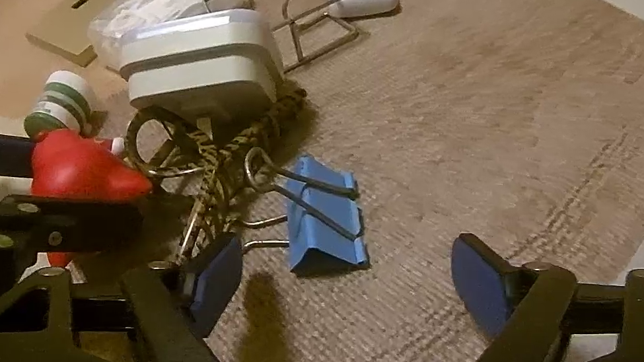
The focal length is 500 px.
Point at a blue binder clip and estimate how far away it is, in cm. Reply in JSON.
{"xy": [323, 214], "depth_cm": 17.3}
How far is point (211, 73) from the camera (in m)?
0.179
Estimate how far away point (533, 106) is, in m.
0.211
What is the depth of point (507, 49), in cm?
24.0
